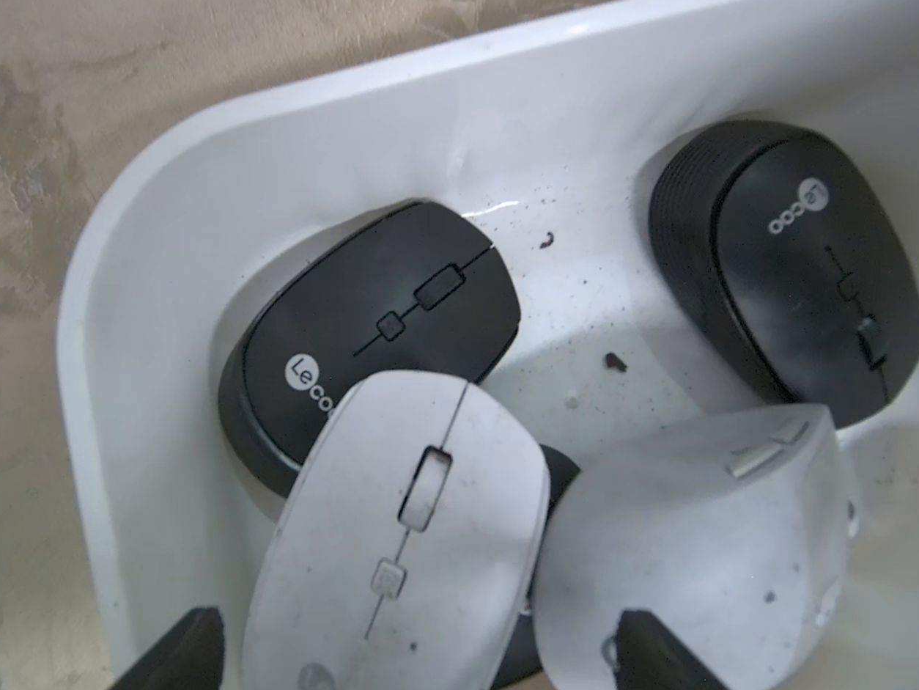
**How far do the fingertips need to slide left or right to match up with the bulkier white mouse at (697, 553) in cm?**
Something like 6.2 cm to the right.

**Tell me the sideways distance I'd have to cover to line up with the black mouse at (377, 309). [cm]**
1.4 cm to the left, approximately.

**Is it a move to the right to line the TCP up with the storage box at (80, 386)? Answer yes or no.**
No.

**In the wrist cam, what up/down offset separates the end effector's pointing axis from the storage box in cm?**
Approximately 4.0 cm up.

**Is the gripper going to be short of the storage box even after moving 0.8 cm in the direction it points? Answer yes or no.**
Yes.

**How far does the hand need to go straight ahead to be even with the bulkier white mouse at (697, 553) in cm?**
Close to 1.9 cm.

